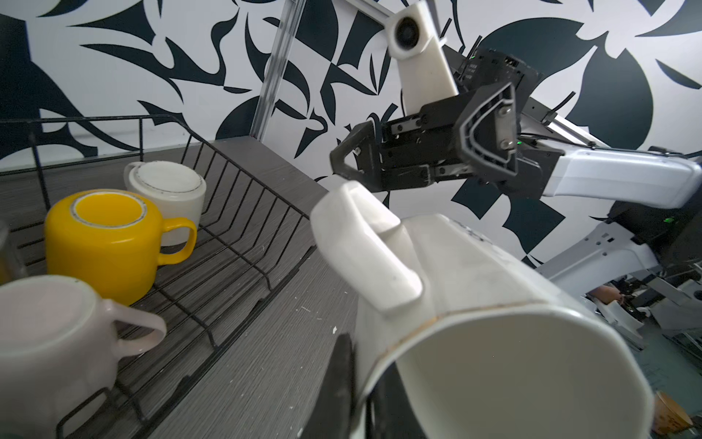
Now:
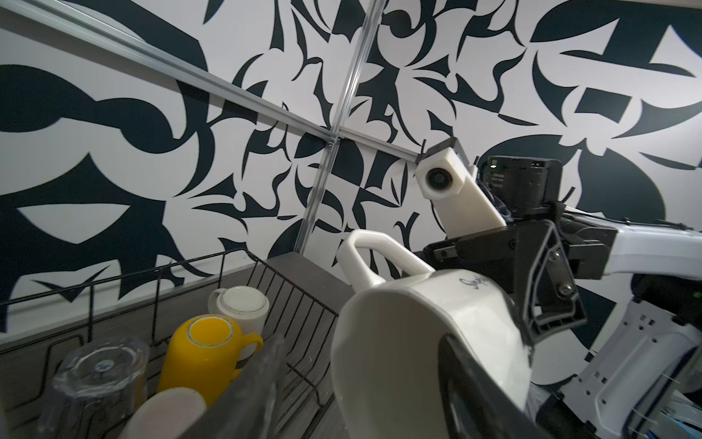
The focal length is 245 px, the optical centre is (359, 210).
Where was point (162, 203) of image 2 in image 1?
[20, 24]
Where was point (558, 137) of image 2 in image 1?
[579, 26]
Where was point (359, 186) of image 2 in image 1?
[330, 60]
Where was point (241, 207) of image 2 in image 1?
[167, 62]
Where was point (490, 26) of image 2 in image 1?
out of view
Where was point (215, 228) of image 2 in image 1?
[129, 85]
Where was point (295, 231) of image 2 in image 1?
[250, 111]
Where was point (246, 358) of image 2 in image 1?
[177, 244]
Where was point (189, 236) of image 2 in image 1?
[90, 90]
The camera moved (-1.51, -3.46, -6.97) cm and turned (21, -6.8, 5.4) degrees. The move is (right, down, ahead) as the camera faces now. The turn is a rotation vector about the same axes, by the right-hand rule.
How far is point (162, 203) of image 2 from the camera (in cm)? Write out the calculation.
Same point in image 1: (20, 24)
Lens distortion: small, but non-square pixels can throw off triangulation
Depth: about 48.2 cm
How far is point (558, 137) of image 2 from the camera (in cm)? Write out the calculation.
Same point in image 1: (579, 26)
Lens distortion: small, but non-square pixels can throw off triangulation
Depth: about 64.0 cm
